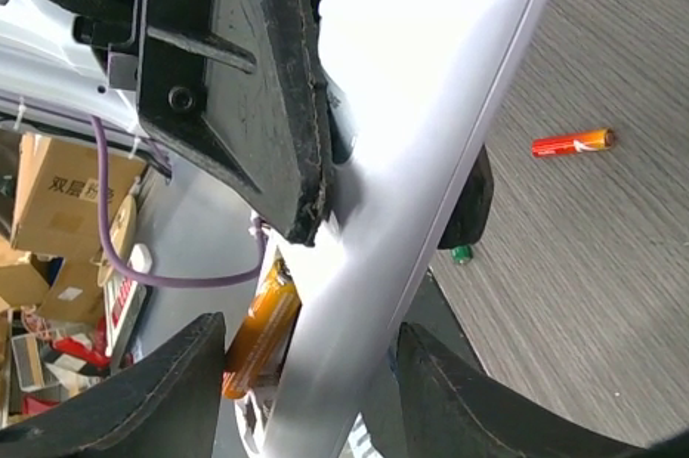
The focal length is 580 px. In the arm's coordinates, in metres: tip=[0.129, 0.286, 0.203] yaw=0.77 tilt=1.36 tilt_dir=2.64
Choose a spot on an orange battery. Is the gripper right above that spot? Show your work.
Orange battery: pixel (260, 331)
Spot straight below the gripper: (310, 326)
Error right in the picture ≈ 0.003 m
Error up in the picture ≈ -0.003 m
Picture right, in the arm's axes = (cos(yaw), sin(yaw)) = (cos(0.77), sin(0.77)) = (0.718, 0.696)
Picture up, in the arm's axes = (-sin(yaw), cos(yaw)) = (-0.696, 0.718)
Move = error right × picture right + error up × picture up = 0.003 × (0.718, 0.696) + (-0.003) × (-0.696, 0.718) = (0.004, 0.000) m
Goal = tip + move = (0.129, 0.286) + (0.004, 0.000) = (0.133, 0.286) m
Distance to move = √(0.004² + 0.000²) = 0.004 m
Lined up (within 0.02 m)? 0.004 < 0.02, so yes
